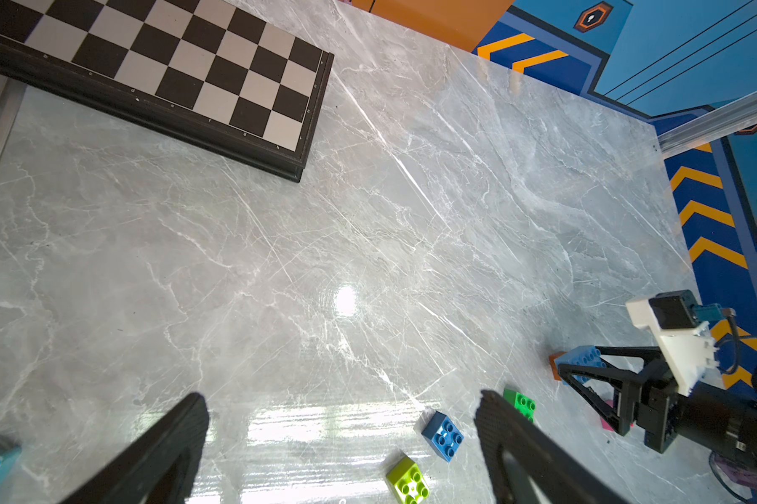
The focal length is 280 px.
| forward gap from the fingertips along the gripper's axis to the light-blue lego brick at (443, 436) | 0.129 m. |
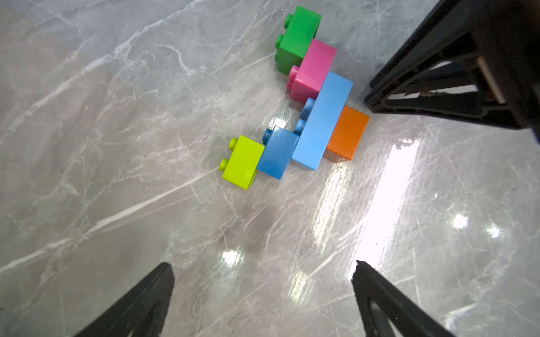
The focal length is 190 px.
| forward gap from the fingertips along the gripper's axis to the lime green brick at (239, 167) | 0.056 m. |
